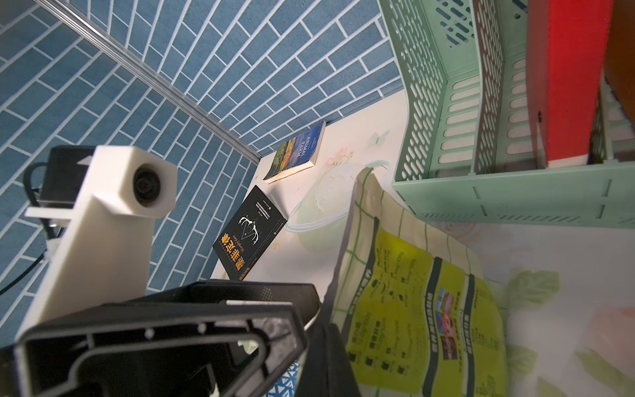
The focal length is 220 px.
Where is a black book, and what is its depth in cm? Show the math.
Position in the image: (252, 229)
Opposite edges: (223, 266), (271, 202)
Apparent size = √((271 − 223)² + (266 − 202)²) = 80 px
Actual size ≈ 21.0 cm
Distance from the camera = focal length × actual size ÷ apparent size = 220 × 21.0 ÷ 80 = 57.8 cm
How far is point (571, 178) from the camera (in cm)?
17.5
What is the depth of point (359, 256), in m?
0.102
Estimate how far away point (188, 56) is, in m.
0.615
